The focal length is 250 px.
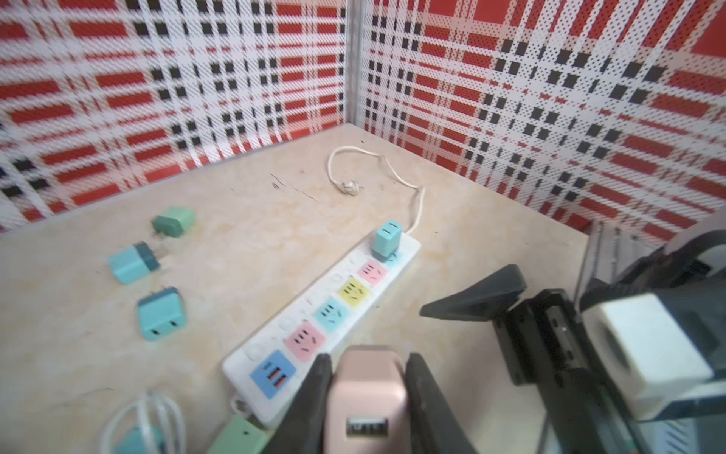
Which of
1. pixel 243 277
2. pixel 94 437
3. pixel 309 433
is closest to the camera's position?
pixel 309 433

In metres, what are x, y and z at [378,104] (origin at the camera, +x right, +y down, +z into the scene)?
(0.031, -0.358, 0.818)

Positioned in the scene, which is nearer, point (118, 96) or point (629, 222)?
point (118, 96)

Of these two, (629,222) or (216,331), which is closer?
(216,331)

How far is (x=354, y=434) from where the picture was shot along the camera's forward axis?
0.247ft

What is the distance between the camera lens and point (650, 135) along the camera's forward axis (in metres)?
0.47

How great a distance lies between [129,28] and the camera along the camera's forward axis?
431 millimetres

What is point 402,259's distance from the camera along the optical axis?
39.3cm

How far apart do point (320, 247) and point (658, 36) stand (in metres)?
0.64

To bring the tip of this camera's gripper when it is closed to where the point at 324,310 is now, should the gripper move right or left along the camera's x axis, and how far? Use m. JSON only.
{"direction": "left", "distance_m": 0.054}

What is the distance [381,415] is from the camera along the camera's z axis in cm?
7.5

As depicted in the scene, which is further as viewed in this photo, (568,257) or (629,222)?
(629,222)

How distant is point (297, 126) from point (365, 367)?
2.587 ft

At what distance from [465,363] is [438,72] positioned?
632mm

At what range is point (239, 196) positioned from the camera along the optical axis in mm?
512

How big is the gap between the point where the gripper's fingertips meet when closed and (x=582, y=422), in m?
0.15

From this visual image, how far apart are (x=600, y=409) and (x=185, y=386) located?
1.173 ft

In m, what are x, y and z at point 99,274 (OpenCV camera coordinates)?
(-0.379, 0.066, 0.358)

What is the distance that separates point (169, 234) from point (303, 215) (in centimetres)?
21.6

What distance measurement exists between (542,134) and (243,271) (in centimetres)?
65.7

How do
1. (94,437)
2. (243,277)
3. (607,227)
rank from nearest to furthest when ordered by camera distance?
1. (94,437)
2. (243,277)
3. (607,227)

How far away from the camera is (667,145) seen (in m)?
0.46

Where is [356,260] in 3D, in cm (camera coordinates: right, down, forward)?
(-1.8, 5.1, 38.2)

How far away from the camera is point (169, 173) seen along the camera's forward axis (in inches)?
22.86

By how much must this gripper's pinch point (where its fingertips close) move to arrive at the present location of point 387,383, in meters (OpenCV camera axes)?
(0.007, -0.006, -0.016)

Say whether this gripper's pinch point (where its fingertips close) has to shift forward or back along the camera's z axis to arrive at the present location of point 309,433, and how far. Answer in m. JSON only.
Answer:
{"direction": "back", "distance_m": 0.033}

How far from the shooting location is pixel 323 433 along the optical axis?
0.08 meters
